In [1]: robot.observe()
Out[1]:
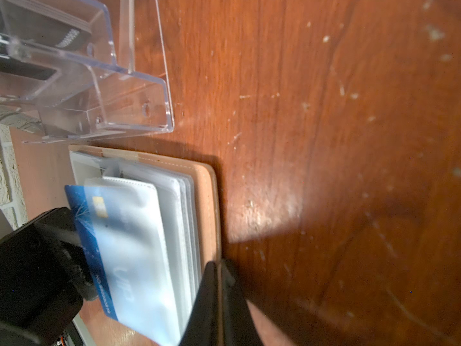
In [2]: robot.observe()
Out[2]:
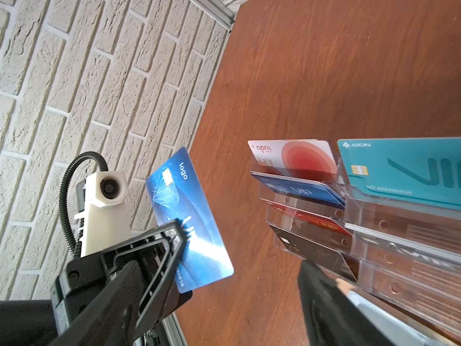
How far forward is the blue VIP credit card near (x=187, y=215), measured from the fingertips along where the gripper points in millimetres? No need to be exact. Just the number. 57
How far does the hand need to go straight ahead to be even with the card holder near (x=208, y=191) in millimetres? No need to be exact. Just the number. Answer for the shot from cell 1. 12
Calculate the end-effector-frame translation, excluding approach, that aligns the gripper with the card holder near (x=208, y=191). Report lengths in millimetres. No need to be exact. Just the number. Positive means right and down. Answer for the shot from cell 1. (-3, -32)
